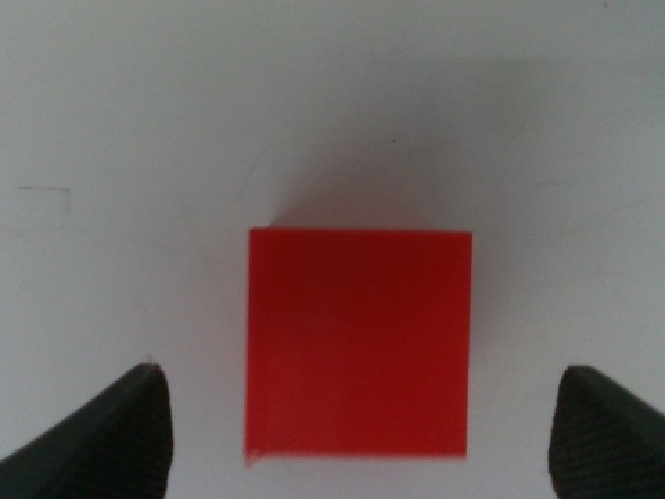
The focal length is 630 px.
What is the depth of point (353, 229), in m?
0.181
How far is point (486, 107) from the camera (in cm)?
18.0
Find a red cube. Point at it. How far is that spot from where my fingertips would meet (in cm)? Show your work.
Where the fingertips would meet: pixel (360, 415), depth: about 11.9 cm
Red cube: pixel (359, 344), depth: about 14.4 cm
Forward = object depth - fingertip depth = 14.4 - 11.9 = 2.5 cm
Right of the fingertips: about 0.1 cm
Down from the fingertips: about -0.9 cm
Total distance = sqrt(forward^2 + right^2 + down^2) = sqrt(2.5^2 + 0.1^2 + (-0.9)^2) = 2.7 cm
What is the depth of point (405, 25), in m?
0.177
